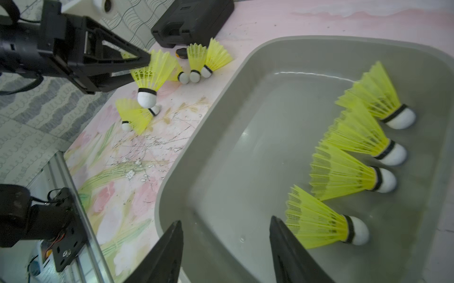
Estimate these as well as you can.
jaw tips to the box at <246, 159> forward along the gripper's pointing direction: 16.2 cm
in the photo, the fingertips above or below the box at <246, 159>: below
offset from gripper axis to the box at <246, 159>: 3.4 cm to the right; 6.1 cm down
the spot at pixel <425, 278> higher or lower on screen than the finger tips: lower
